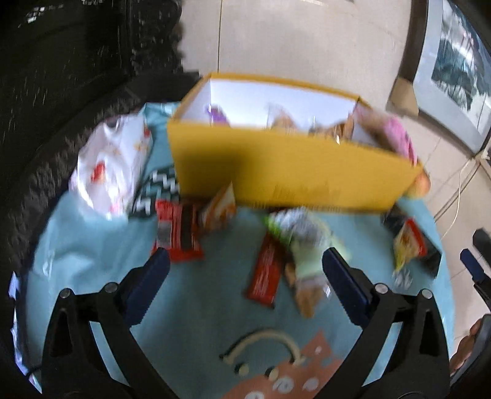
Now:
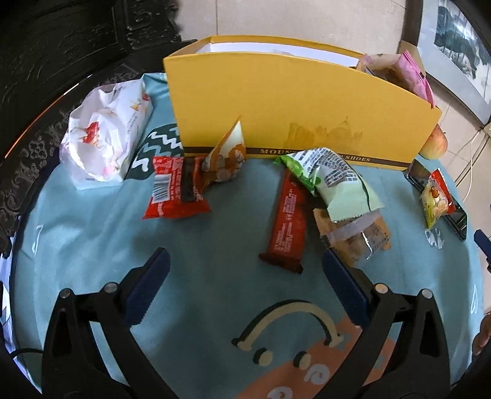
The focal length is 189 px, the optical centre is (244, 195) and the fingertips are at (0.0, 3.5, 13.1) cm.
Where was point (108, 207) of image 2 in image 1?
[117, 243]
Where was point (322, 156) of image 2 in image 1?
[298, 221]
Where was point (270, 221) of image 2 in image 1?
[252, 267]
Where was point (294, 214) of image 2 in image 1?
[271, 265]
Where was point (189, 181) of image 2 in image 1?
[187, 232]
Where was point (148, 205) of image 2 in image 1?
[153, 248]
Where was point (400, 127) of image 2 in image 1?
[379, 183]
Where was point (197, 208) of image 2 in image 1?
[193, 254]
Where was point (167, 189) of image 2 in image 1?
[169, 236]
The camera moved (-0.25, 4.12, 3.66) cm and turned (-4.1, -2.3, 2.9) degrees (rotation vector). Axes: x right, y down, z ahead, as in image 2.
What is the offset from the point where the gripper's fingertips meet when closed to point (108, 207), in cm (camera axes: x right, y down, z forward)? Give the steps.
Same point in image 1: (117, 243)
Lens distortion: too large to triangulate
Estimated depth ≈ 17.0 cm
Right of the camera ≈ -15.1 cm
Down from the camera ≈ 1.3 cm
Offset = (right, down, depth) − fingertips = (-15.1, 1.3, 17.0) − (0.0, 3.5, 13.1) = (-15.1, -2.2, 3.9) cm
Would the fingertips close on that exact spot? no
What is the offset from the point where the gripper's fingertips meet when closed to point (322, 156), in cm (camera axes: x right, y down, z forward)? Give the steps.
Same point in image 1: (298, 221)
Lens distortion: small
With the camera's turn undone = (298, 221) rotated by (4.1, 2.3, -2.9) degrees = (307, 205)
Parallax in y = 205 − 156 = 49 px
Pixels from centre = 205 − 195 = 10 px
Depth = (focal length × move down − pixels from centre × move ahead) / parallax = (189 × 4.12 − 10 × 3.66) / 49 = (778.68 − 36.6) / 49 = 742.08 / 49 = 15.1 cm
Right of the camera ≈ 6.7 cm
Down from the camera ≈ -3.3 cm
Offset = (right, down, depth) − fingertips = (6.7, -3.3, 15.1) − (0.0, 3.5, 13.1) = (6.7, -6.8, 2.0) cm
Would the fingertips close on that exact spot? no
